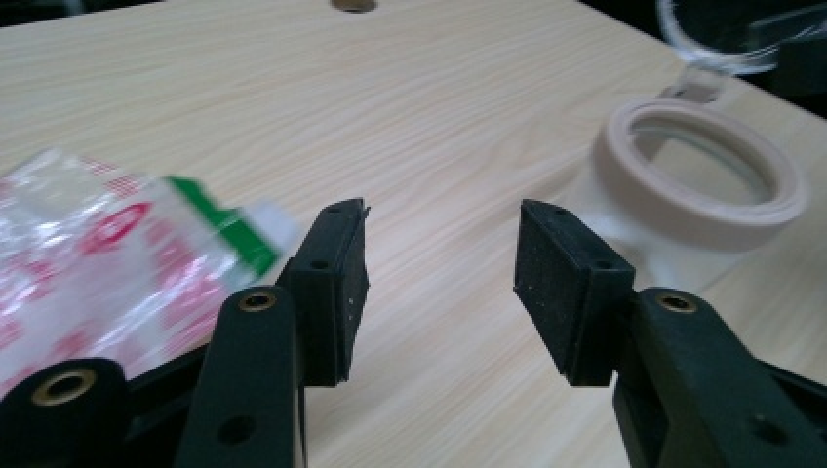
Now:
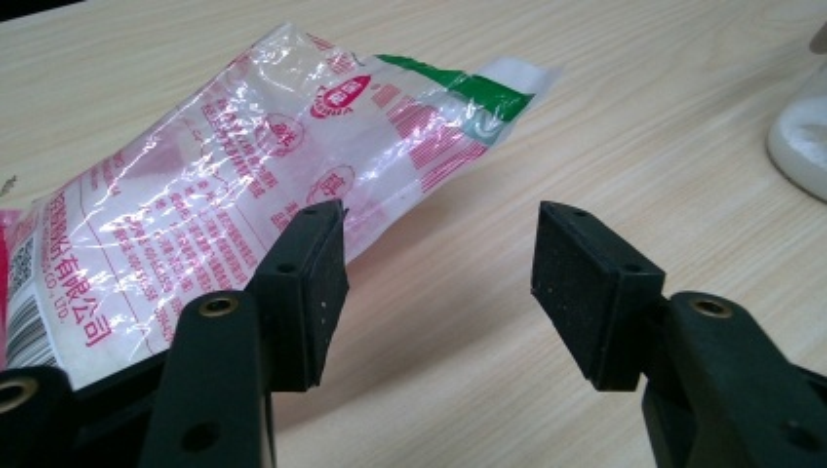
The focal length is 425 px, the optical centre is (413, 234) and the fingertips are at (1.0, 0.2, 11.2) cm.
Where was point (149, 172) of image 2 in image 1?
out of view
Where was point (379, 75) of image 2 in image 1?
[158, 204]
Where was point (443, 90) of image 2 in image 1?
[211, 234]
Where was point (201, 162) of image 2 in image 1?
out of view
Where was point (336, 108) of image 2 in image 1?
[105, 243]
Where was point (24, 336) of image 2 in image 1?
out of view
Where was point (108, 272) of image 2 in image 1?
out of view
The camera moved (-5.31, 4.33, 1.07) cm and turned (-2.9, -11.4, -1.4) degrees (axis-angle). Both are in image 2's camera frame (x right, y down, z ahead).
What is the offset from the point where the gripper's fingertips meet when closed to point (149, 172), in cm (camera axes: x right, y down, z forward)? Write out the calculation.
Match in image 1: out of view, so can't triangulate
Depth: about 15.3 cm
Right of the camera = (x - centre x) * depth / focal length = (149 - 413) * 15.3 / 425 = -9.5 cm
Down from the camera = (y - centre y) * depth / focal length = (172 - 234) * 15.3 / 425 = -2.2 cm
From the fingertips = (right, down, depth) - fingertips = (-9.5, -2.2, 15.3) - (1.0, 0.2, 11.2) = (-10.5, -2.4, 4.1) cm
Between the fingers? no
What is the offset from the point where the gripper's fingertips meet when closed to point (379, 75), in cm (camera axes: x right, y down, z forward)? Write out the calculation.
Match in image 1: (158, 204)
Lens distortion: small
With the camera's turn undone = (158, 204) rotated by (2.9, 11.4, 1.4) degrees = (262, 181)
Shift in x = 262 - 379 = -117 px
Pixels from centre = 262 - 413 = -151 px
Depth = (focal length * move right - pixels from centre * move ahead) / shift = (425 * (-5.31) - (-151) * 1.07) / (-117) = (-2256.75 - (-161.57)) / (-117) = -2095.18 / (-117) = 17.9 cm
Right of the camera = (x - centre x) * depth / focal length = (379 - 413) * 17.9 / 425 = -1.4 cm
Down from the camera = (y - centre y) * depth / focal length = (75 - 234) * 17.9 / 425 = -6.7 cm
From the fingertips = (right, down, depth) - fingertips = (-1.4, -6.7, 17.9) - (1.0, 0.2, 11.2) = (-2.4, -6.9, 6.7) cm
Between the fingers? no
